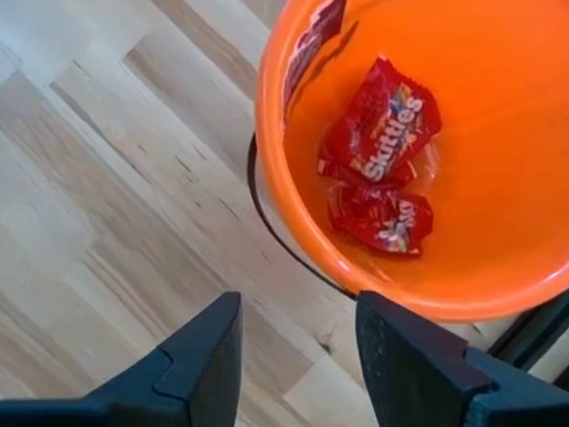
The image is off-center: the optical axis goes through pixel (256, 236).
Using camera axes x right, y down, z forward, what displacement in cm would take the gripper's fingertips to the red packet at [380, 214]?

(6.3, -3.1, 16.8)

